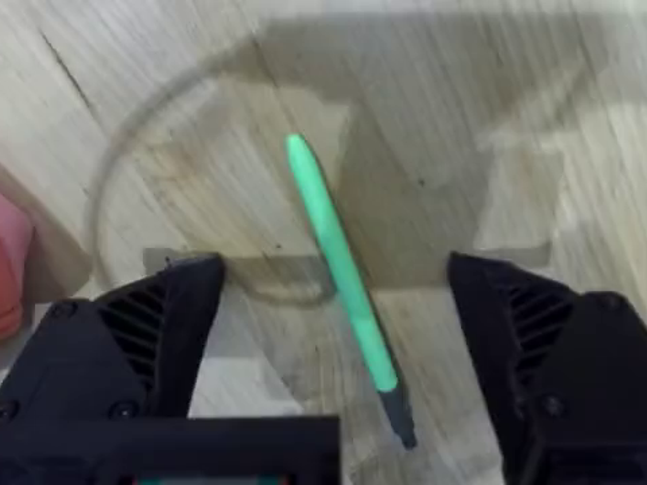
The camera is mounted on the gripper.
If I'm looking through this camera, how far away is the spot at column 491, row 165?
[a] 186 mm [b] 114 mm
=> [a]
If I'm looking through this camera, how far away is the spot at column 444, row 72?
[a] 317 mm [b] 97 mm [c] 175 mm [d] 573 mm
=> [c]
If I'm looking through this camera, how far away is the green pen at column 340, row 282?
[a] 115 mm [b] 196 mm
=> [b]
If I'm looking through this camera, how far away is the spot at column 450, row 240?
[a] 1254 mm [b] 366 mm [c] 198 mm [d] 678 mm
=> [c]
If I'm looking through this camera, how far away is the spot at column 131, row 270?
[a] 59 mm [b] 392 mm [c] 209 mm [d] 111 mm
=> [c]
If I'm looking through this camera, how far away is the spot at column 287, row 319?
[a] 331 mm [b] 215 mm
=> [b]
